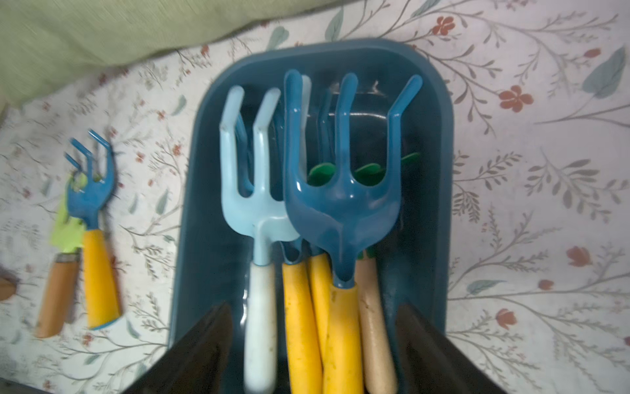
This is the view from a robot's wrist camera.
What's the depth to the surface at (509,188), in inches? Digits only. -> 6.1
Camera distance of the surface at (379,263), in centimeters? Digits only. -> 17.2
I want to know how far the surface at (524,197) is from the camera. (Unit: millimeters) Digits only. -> 151
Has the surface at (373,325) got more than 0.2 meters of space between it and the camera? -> no
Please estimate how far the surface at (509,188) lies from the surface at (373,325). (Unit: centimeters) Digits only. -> 13.1
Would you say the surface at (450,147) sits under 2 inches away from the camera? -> no
